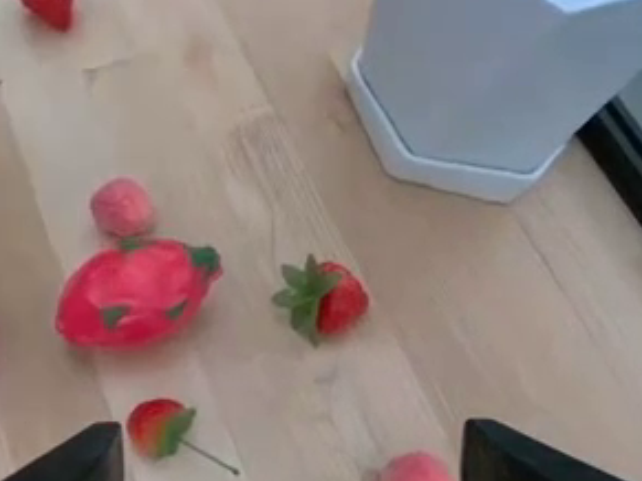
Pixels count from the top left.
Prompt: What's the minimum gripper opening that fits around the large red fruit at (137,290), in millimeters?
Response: 63

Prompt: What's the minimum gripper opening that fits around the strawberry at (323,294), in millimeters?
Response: 41

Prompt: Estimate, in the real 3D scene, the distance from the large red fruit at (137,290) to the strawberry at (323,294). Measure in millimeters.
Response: 85

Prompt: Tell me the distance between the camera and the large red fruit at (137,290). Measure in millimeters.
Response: 306

